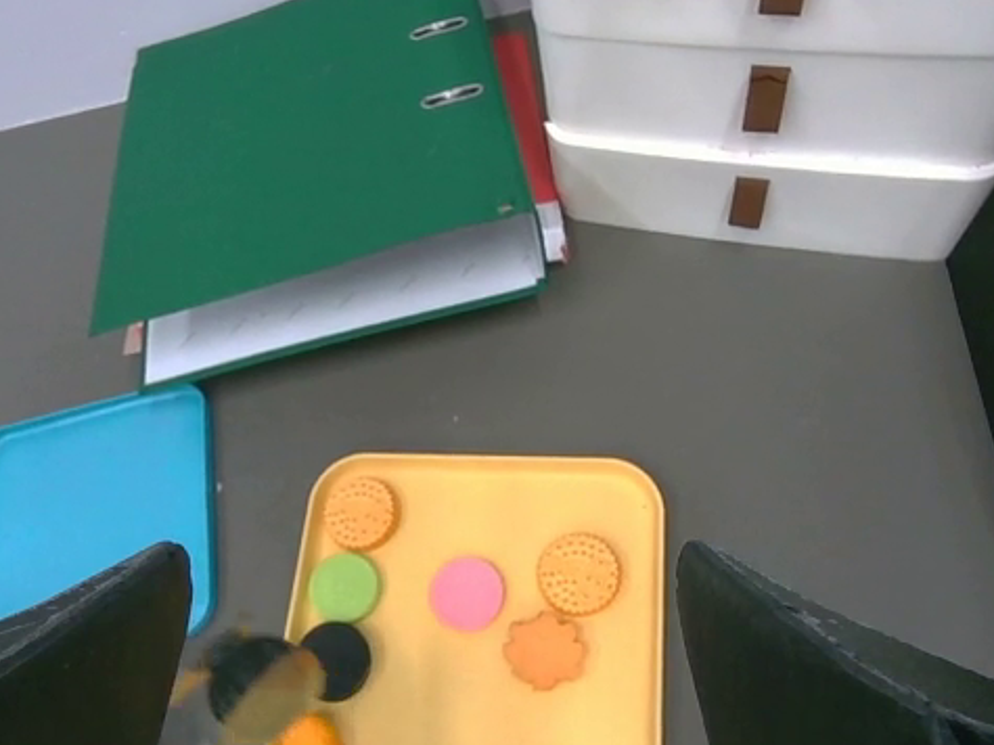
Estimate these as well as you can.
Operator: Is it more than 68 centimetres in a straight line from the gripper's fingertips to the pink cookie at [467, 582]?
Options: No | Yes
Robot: No
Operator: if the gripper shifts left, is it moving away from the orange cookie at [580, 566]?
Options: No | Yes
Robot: Yes
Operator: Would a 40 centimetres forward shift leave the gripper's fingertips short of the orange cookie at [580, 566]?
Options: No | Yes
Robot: No
